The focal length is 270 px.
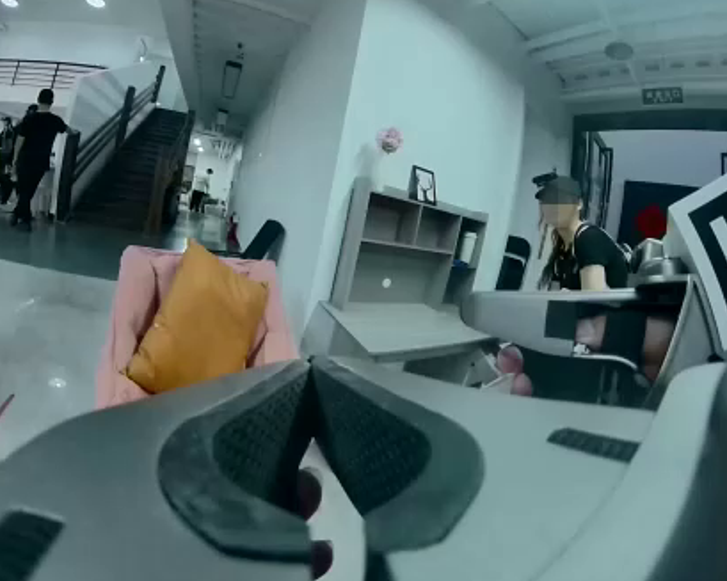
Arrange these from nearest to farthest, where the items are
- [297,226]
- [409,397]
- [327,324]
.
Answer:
1. [409,397]
2. [327,324]
3. [297,226]

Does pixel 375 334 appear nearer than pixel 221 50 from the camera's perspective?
Yes

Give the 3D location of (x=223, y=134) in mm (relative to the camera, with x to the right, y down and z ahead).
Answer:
(-2607, -2920, 4031)

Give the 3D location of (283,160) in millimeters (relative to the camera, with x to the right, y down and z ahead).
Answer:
(-600, -997, 1841)

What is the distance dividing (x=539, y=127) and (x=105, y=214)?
5.53m

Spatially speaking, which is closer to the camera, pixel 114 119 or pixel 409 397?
pixel 409 397

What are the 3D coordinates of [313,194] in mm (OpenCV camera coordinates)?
(-244, -484, 1283)

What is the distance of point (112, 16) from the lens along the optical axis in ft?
4.04

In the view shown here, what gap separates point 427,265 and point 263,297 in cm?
95.3

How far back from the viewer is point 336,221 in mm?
1176

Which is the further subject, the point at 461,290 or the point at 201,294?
the point at 461,290

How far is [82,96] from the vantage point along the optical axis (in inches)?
67.99

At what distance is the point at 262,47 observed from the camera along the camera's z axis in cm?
202.5

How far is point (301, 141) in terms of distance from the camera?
59.73 inches

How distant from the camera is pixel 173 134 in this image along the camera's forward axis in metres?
3.44

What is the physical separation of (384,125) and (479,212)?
773 millimetres

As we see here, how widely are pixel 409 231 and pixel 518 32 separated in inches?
78.32

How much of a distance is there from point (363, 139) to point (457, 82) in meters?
0.79

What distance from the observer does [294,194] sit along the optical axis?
5.068ft

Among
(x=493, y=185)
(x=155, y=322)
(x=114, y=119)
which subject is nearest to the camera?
(x=155, y=322)

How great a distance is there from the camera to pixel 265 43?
1963 millimetres

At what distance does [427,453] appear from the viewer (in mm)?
61

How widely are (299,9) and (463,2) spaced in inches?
51.23
